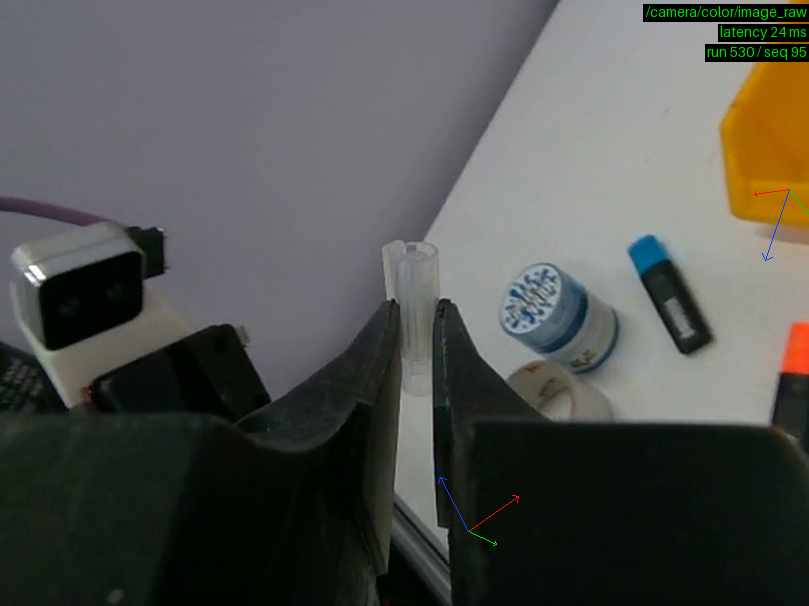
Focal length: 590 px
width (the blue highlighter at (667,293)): 2.7 cm.
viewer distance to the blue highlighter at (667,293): 42.0 cm.
